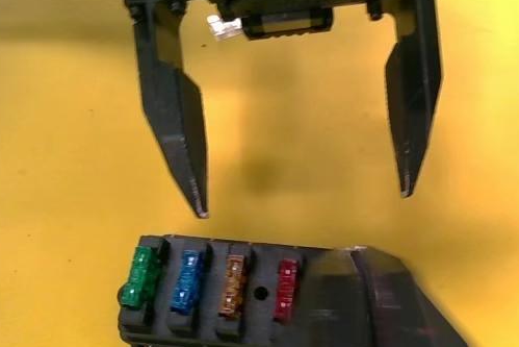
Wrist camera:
If this picture were rotated 180 degrees, would the red fuse near 288,268 end up to the right or left of the green fuse near 145,270?
Answer: left
Splitting the image with a vertical line between the green fuse near 145,270 and the red fuse near 288,268, is the red fuse near 288,268 in the left or right part?
Answer: right
